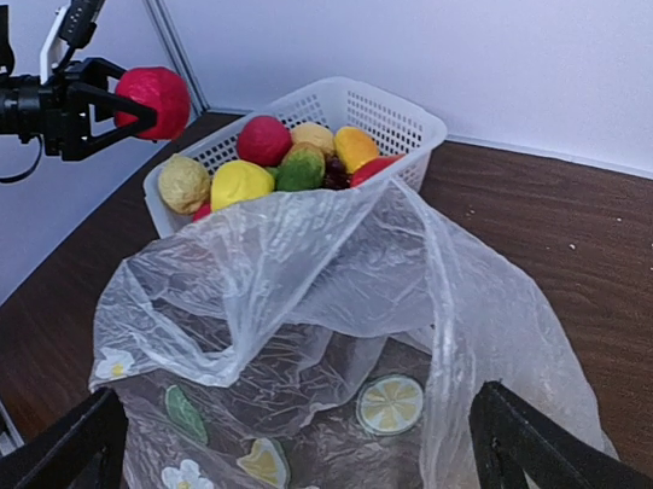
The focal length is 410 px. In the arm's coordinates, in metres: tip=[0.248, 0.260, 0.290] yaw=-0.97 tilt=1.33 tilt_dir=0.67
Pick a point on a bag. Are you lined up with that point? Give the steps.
Bag: at (299, 260)
Where the gripper would land if lowered vertically: below the picture
Error right in the picture ≈ -0.012 m
Error up in the picture ≈ 0.096 m
Picture right, in the arm's axes = (cos(yaw), sin(yaw)) = (cos(-0.97), sin(-0.97)) = (0.565, -0.825)
Picture up, in the arm's axes = (-sin(yaw), cos(yaw)) = (0.825, 0.565)
Move = error right × picture right + error up × picture up = -0.012 × (0.565, -0.825) + 0.096 × (0.825, 0.565) = (0.072, 0.064) m
Target = tip + move = (0.248, 0.260) + (0.072, 0.064) = (0.320, 0.324) m
Distance to move = √(0.072² + 0.064²) = 0.096 m
Lined up (within 0.02 m)? 0.096 ≥ 0.02, so no
